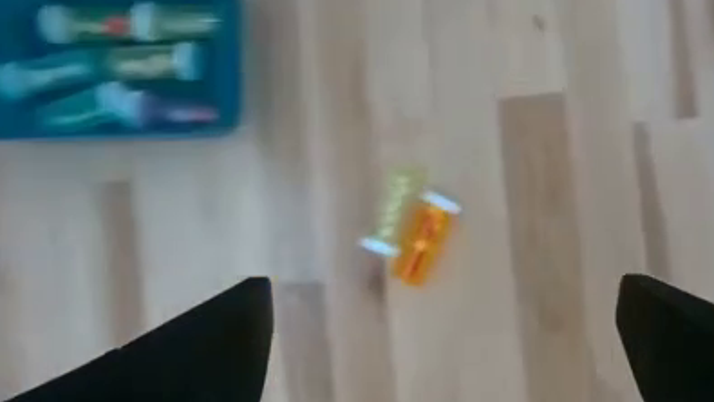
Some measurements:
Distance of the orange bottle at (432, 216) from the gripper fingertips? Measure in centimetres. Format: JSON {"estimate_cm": 28.6}
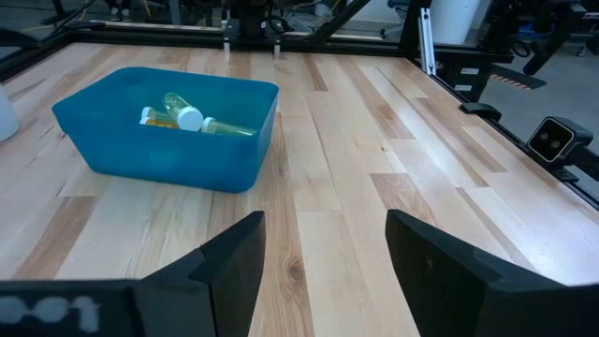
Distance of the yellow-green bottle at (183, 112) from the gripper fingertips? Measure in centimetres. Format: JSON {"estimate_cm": 24.8}
